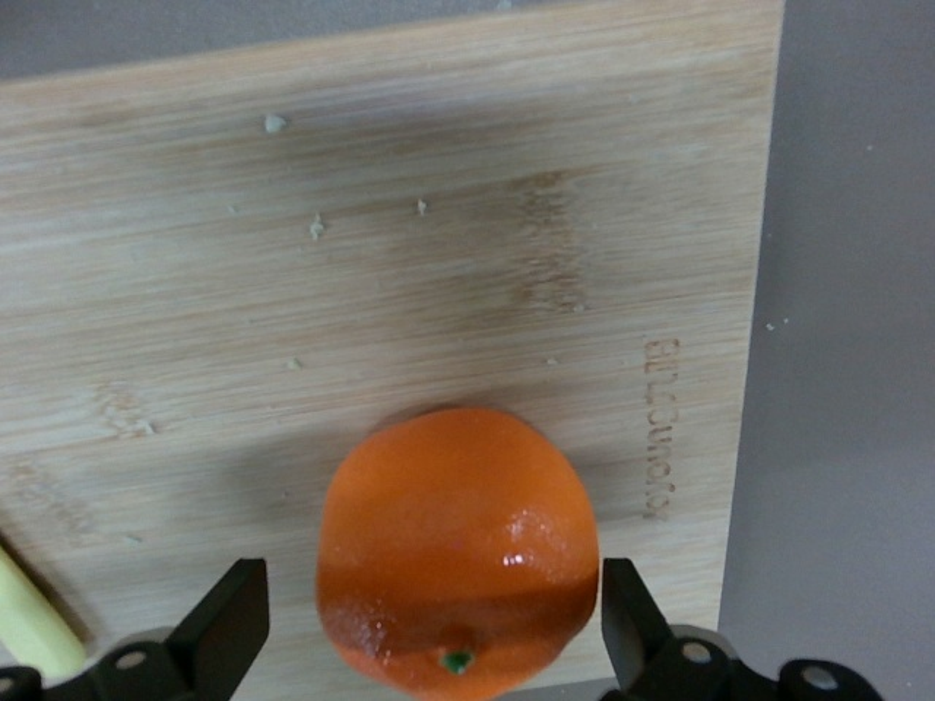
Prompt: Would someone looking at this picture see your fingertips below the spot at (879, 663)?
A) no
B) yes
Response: A

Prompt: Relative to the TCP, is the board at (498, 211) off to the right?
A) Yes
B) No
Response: A

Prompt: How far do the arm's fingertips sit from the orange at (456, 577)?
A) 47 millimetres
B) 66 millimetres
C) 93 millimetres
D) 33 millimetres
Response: A

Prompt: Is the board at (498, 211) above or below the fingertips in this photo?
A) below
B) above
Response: B

